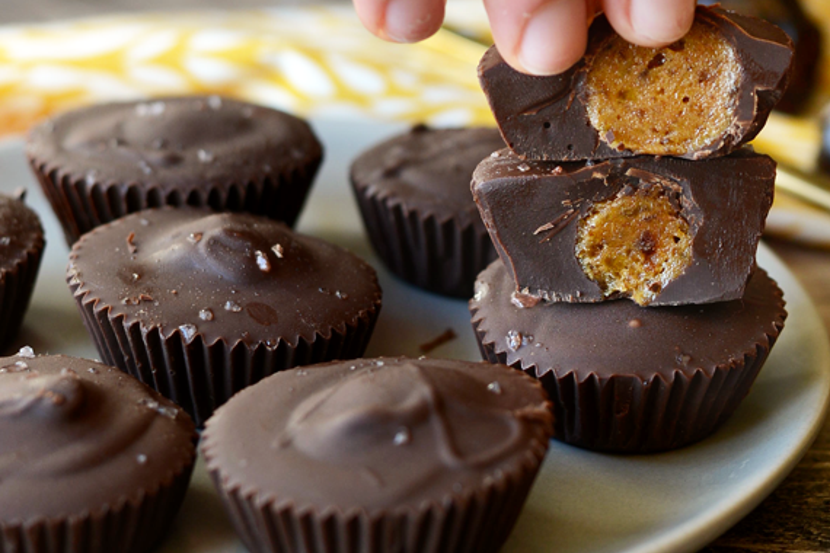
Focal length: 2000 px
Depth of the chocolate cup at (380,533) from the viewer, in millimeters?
249mm.
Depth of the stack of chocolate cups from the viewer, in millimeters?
293mm.
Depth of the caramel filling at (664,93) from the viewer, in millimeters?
286mm.
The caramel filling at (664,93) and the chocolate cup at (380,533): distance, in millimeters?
76mm.
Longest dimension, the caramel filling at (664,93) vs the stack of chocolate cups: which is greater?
The stack of chocolate cups.
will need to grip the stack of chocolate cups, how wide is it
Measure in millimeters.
40mm.
